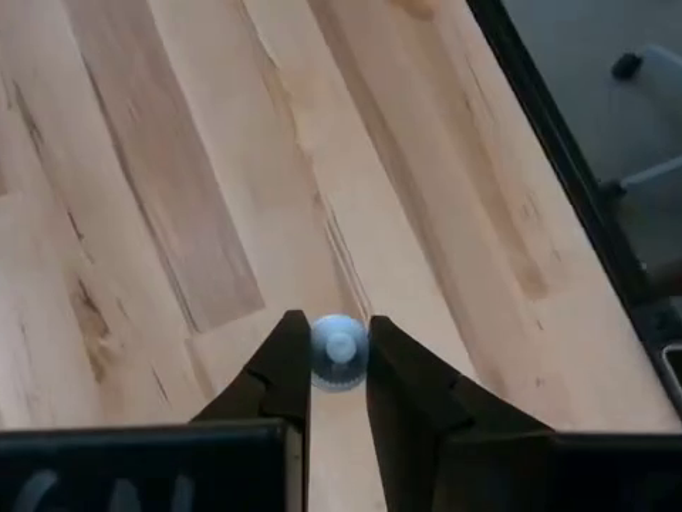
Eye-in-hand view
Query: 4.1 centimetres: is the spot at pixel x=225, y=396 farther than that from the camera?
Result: yes
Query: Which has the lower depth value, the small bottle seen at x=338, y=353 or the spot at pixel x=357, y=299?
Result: the small bottle seen at x=338, y=353
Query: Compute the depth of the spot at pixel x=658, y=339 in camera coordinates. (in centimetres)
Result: 26 centimetres
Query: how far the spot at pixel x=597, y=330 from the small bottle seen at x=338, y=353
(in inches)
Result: 8 inches
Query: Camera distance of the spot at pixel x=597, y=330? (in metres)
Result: 0.26 metres
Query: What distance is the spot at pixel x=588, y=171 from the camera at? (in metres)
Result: 0.28 metres
